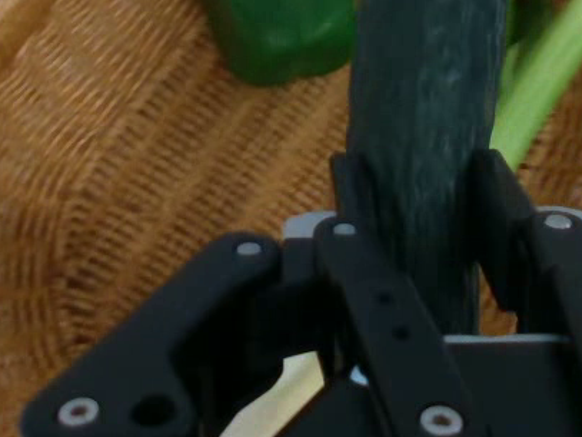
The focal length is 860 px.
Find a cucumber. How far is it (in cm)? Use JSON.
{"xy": [425, 75], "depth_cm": 17.9}
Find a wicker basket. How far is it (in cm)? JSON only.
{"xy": [82, 145], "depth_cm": 38.9}
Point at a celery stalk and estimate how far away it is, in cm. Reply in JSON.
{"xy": [555, 59], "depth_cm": 35.9}
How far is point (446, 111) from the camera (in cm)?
17.9
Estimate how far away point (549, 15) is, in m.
0.383
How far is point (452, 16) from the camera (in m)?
0.179
